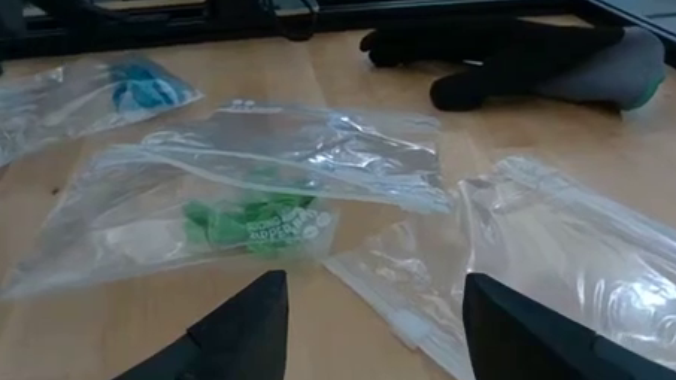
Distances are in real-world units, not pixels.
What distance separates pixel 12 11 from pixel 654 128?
1.263 feet

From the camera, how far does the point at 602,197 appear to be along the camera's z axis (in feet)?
0.896

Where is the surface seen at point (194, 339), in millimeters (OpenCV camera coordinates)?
(-22, 22, 71)

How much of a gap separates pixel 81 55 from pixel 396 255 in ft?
1.284

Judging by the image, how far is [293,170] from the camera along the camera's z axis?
0.295 m

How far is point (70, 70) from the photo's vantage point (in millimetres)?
414

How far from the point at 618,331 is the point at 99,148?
312 mm

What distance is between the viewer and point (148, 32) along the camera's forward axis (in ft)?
1.542

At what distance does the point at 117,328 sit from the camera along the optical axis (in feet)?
0.658

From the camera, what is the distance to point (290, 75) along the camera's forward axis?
0.415 m

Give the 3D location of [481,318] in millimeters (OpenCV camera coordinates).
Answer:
(27, 24, 92)

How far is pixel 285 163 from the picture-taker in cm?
30.1

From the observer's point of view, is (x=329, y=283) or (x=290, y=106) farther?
(x=290, y=106)

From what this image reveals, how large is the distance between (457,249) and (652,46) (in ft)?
0.756

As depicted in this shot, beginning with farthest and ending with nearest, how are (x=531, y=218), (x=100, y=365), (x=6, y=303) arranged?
(x=531, y=218) → (x=6, y=303) → (x=100, y=365)

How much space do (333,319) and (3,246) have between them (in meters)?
0.177

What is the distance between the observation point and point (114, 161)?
305 mm

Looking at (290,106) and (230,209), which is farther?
(290,106)

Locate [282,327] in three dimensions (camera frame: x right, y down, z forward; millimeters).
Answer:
(-11, 27, 95)

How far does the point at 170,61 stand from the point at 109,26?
8.1 cm

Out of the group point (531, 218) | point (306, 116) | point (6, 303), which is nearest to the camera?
point (6, 303)

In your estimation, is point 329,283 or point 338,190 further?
point 338,190

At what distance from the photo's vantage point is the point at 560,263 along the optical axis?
232 millimetres
